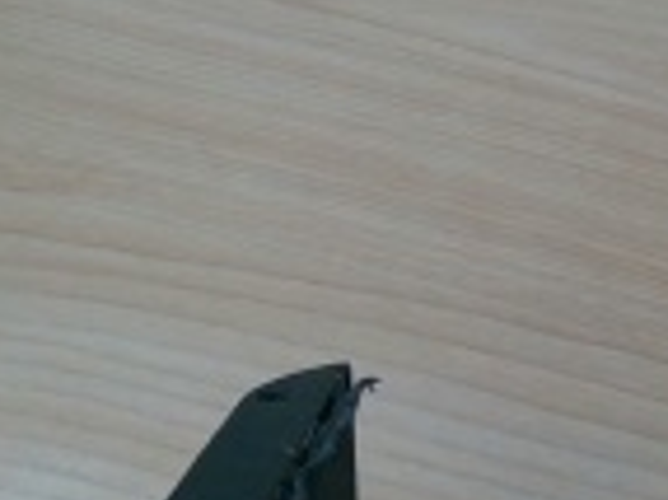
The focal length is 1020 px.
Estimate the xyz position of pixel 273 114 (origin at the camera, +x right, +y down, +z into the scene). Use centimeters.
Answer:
(-1.3, -3.3, 26.4)

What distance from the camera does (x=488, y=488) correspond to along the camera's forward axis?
179 mm

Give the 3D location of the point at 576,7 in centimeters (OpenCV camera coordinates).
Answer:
(6.8, -6.7, 28.4)

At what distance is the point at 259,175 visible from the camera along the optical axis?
9.76 inches

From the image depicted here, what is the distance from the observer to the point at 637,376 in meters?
0.192

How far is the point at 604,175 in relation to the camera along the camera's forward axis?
0.768 ft

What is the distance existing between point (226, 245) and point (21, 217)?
49mm

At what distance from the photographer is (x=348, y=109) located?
0.858 feet

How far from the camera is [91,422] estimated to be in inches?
7.96

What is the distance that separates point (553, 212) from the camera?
22.7 centimetres

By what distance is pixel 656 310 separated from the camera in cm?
20.3

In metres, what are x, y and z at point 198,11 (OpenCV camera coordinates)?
(-0.035, -0.064, 0.299)

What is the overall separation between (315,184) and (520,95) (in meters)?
0.058

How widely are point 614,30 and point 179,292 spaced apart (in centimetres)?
13.7

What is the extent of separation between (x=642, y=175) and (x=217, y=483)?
176mm

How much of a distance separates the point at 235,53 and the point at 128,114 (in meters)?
0.034

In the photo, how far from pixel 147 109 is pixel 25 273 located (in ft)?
0.189

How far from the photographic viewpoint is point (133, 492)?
19.0 cm
